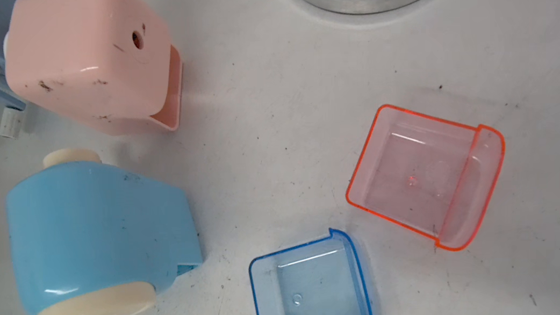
Could you estimate how far the pink pencil sharpener at (90, 47) is from the camera? -> Depth: 17.1 centimeters.
In this image, is the pink tray at (425, 176) narrower than 4 centimeters? (Y/N) -> N.
Depth comparison between the blue tray at (313, 294) and the blue pencil sharpener at (98, 233): which is farther? -> The blue tray, by depth.
Between the blue pencil sharpener at (98, 233) and the blue tray at (313, 294), how far is it? -> Looks like 11.2 centimeters.
